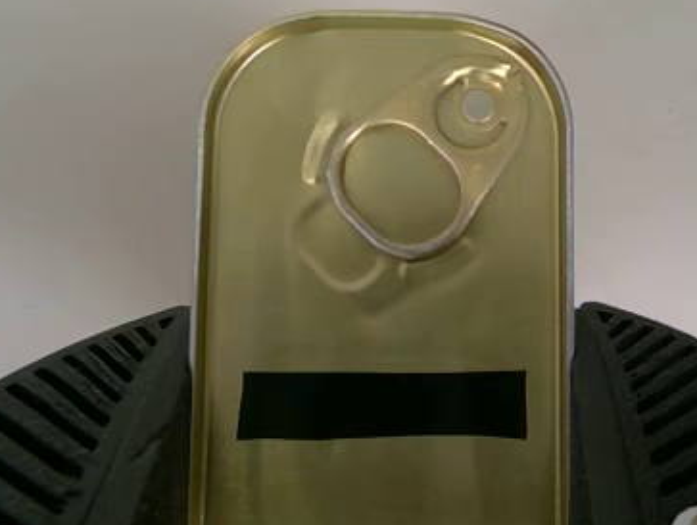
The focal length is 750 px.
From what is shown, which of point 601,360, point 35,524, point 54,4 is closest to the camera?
point 35,524

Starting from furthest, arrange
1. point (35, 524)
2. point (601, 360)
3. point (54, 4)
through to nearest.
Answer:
point (54, 4)
point (601, 360)
point (35, 524)

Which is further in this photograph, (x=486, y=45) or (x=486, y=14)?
(x=486, y=14)

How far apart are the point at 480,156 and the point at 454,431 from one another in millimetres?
43

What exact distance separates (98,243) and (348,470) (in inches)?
5.84

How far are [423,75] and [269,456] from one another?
2.50 inches

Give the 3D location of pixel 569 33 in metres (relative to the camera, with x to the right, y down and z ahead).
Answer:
(0.076, -0.079, 0.251)

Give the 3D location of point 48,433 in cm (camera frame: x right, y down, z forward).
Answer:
(-3.6, 2.1, 9.5)

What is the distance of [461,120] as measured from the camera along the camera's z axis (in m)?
0.117

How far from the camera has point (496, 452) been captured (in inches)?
4.41

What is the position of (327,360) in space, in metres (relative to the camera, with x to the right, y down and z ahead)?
(-0.003, 0.015, 0.116)

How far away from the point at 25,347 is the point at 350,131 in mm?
156

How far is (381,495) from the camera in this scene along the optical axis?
0.113 metres

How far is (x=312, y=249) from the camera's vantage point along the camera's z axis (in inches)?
4.64

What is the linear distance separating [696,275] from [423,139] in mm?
176

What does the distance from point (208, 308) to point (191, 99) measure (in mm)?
137

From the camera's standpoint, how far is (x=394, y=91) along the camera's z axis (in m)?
0.119

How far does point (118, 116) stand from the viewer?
0.782 ft

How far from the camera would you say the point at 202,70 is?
0.241m

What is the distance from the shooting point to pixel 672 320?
0.251m

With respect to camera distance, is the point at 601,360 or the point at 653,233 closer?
the point at 601,360

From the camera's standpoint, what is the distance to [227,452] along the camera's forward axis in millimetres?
116
